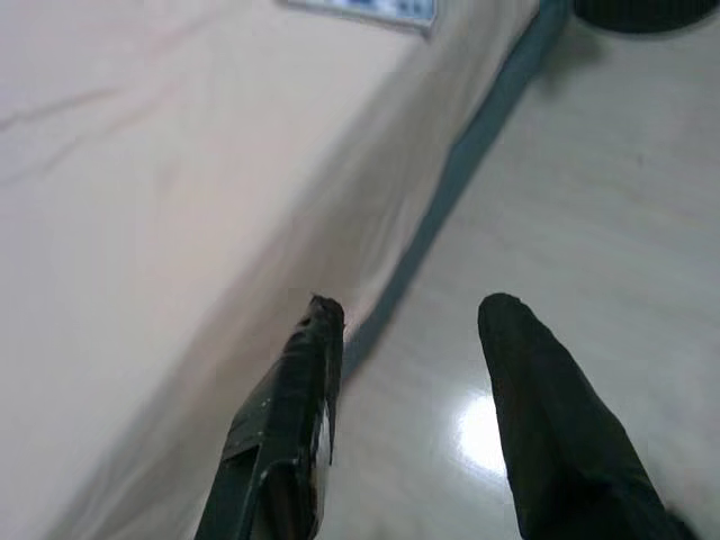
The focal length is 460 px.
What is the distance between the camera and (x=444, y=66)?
0.612 meters

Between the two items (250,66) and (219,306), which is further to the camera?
(250,66)

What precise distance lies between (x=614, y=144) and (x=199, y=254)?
820 mm

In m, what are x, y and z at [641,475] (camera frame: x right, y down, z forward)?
(0.038, 0.028, 0.062)

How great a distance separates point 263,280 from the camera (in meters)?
0.502

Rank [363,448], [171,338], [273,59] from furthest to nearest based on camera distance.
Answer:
[363,448]
[273,59]
[171,338]

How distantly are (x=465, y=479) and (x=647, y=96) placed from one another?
2.696ft

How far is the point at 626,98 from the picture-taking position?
0.927 m

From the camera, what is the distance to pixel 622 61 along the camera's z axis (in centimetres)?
96.5

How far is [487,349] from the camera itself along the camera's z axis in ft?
0.328

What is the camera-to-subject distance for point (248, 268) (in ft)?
1.575

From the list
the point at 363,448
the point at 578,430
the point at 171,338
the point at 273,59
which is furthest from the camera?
the point at 363,448

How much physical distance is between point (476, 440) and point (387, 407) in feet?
0.530

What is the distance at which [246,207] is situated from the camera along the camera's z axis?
49.3 centimetres

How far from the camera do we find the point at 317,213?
53.2cm

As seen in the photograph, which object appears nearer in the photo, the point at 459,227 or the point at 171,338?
the point at 171,338

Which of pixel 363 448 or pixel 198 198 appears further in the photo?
pixel 363 448

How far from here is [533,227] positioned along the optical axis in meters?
0.874

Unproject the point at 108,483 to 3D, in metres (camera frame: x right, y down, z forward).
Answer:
(-0.237, 0.200, 0.425)

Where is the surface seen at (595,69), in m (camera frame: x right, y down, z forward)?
(0.495, -0.424, 0.971)

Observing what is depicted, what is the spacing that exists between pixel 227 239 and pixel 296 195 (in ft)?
0.287

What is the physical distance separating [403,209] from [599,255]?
1.404 feet

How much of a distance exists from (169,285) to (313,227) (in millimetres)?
168
